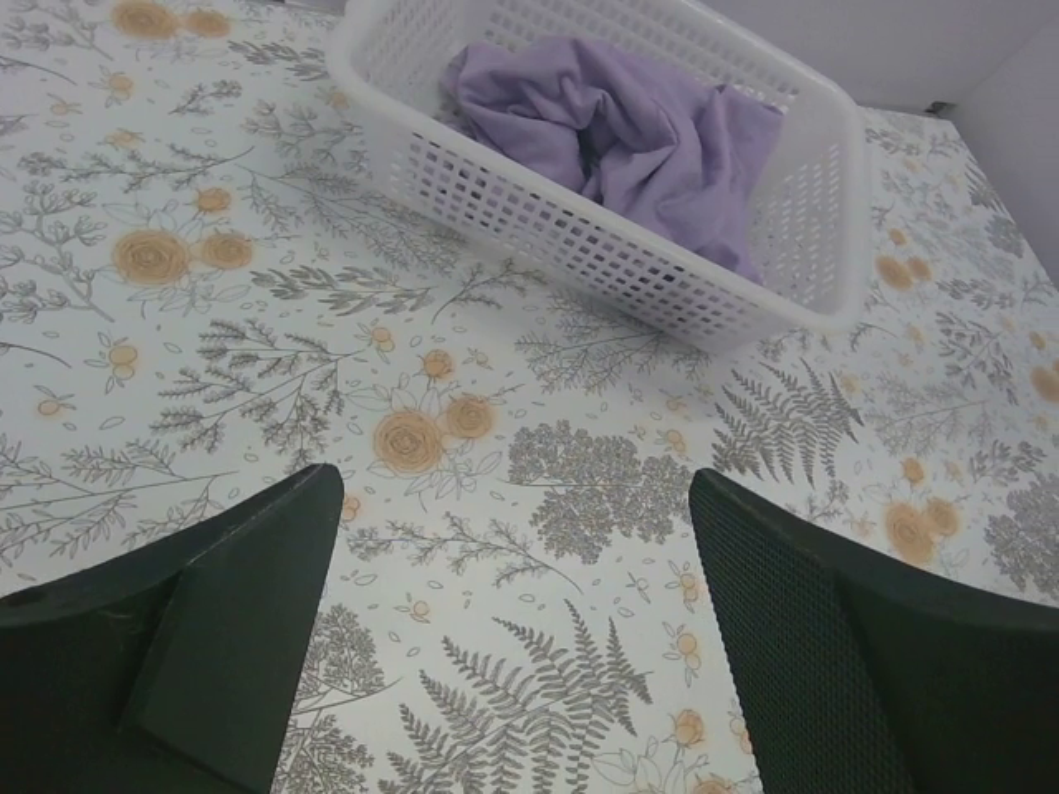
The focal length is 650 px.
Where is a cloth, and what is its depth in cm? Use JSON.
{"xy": [667, 149], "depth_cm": 42.0}
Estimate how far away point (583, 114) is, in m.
0.437
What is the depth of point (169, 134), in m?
0.411
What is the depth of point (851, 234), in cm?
42.5
